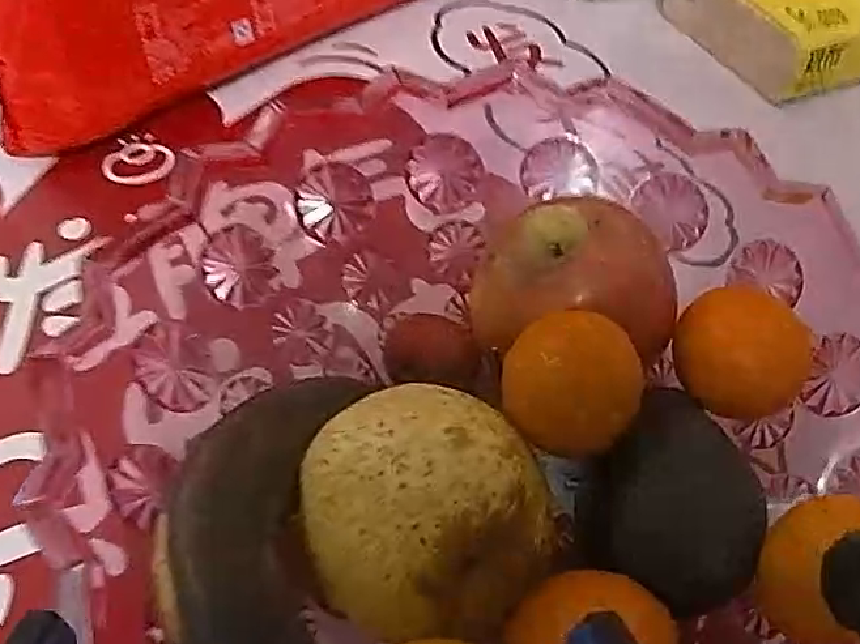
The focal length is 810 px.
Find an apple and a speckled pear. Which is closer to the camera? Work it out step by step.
Apple: at (571, 272), depth ≈ 22.7 cm
Speckled pear: at (421, 527), depth ≈ 18.3 cm
Comparison: 18.3 < 22.7
Closer: speckled pear
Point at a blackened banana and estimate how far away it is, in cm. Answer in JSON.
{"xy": [245, 579], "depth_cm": 18.3}
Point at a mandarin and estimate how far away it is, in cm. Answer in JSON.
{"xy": [805, 567], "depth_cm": 17.1}
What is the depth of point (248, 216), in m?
0.263
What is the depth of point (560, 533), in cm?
20.8
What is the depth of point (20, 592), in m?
0.254
